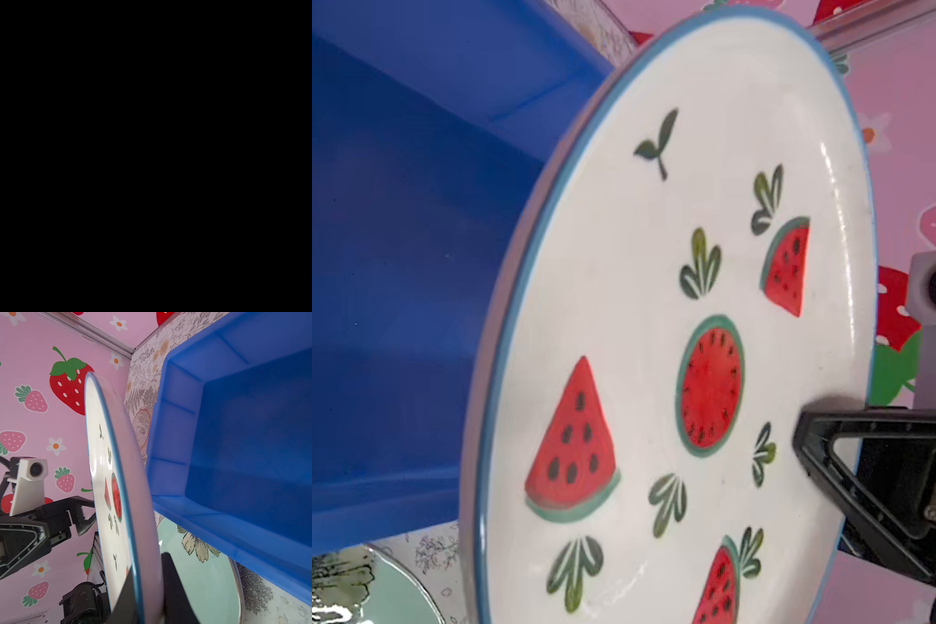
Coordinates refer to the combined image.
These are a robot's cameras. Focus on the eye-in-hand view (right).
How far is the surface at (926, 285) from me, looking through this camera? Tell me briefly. Close to 31.0 cm.
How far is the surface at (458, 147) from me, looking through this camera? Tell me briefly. Close to 40.3 cm.
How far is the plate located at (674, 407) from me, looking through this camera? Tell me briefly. Close to 17.4 cm.
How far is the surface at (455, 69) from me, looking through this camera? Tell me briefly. Close to 37.0 cm.
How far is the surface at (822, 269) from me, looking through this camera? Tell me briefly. Close to 23.8 cm.
